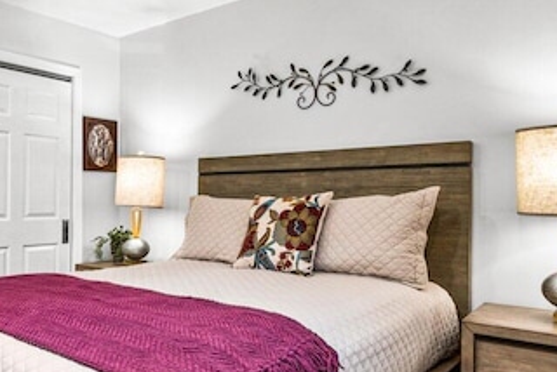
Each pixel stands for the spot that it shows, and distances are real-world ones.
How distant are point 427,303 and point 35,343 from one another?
1.64 m

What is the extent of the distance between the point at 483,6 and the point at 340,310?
1.80 meters

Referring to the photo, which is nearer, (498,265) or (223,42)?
(498,265)

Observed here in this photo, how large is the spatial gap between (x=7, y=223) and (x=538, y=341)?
3.07m

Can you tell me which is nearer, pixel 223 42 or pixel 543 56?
pixel 543 56

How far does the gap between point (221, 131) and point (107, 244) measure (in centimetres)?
128

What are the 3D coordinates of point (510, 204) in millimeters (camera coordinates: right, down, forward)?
(1065, 102, 2804)

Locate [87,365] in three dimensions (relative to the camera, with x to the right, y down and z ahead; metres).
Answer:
(-0.44, 0.42, 1.18)

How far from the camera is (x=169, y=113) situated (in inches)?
159

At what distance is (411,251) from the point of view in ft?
8.55

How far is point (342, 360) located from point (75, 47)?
3296 mm

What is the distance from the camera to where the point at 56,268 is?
3733mm

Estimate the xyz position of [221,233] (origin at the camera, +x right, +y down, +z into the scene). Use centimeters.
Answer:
(-33, 28, 308)

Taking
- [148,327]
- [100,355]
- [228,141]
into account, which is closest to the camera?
[100,355]

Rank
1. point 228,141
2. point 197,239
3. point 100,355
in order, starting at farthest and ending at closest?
point 228,141, point 197,239, point 100,355

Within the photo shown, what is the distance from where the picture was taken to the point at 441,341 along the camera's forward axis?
246 cm

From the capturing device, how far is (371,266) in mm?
2615

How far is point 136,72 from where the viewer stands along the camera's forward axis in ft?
13.9

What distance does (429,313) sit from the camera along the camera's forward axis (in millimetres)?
2336

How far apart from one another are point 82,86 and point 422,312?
2964 mm

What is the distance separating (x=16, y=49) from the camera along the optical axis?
355 centimetres

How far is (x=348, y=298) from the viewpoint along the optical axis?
2094mm
